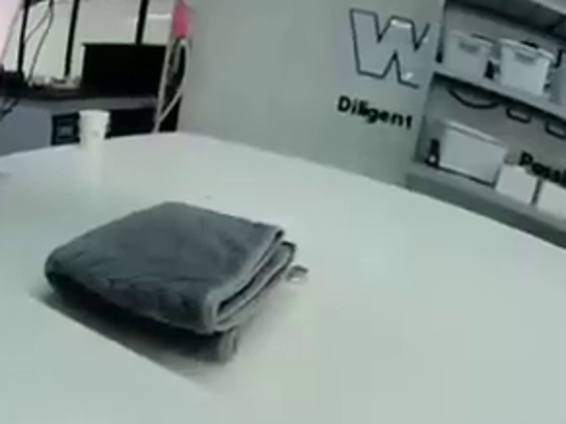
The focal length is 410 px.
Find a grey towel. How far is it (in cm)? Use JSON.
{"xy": [189, 267], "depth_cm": 34.3}
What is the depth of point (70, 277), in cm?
34.2
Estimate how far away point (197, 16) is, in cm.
276.7
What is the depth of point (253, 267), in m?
0.367
